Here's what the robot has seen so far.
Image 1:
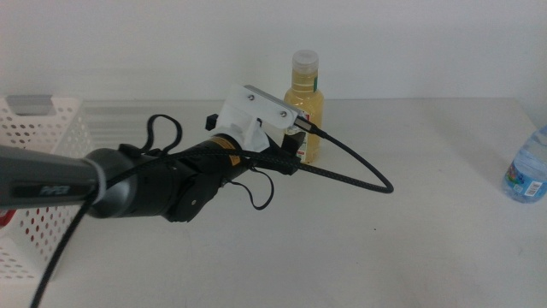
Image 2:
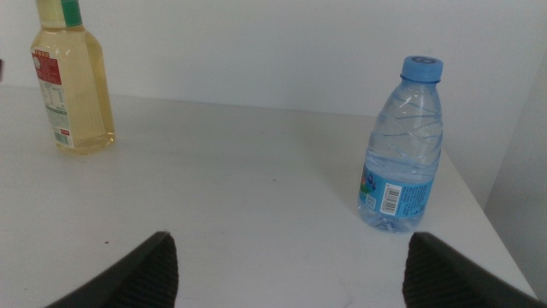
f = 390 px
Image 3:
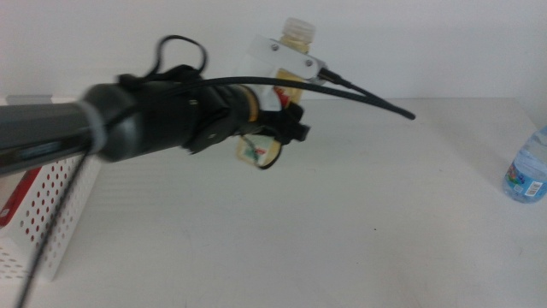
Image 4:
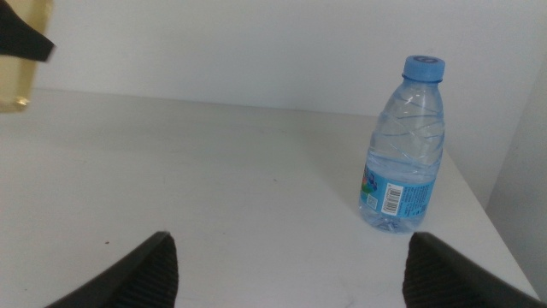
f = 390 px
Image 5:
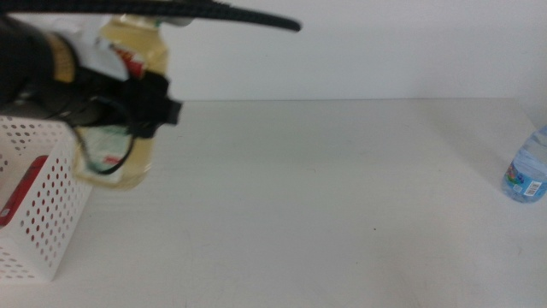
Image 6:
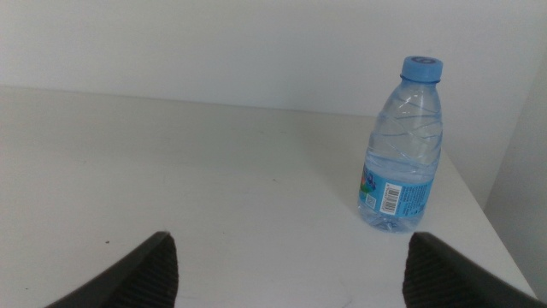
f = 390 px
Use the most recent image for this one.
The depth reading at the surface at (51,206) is 39 cm.
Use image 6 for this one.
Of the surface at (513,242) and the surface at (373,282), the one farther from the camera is the surface at (513,242).
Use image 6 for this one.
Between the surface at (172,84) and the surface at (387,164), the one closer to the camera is the surface at (387,164).
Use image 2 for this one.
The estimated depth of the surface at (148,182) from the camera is 44 cm.
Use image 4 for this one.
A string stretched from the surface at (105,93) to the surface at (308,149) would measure 36 cm.
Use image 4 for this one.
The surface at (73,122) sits 55 cm from the camera.
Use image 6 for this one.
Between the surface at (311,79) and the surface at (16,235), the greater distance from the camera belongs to the surface at (311,79).
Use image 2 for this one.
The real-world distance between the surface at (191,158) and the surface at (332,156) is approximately 19 cm.
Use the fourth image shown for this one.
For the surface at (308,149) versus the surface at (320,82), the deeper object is the surface at (320,82).
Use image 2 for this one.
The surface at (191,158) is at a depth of 49 cm.
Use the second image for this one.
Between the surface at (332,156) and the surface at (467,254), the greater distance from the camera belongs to the surface at (332,156).
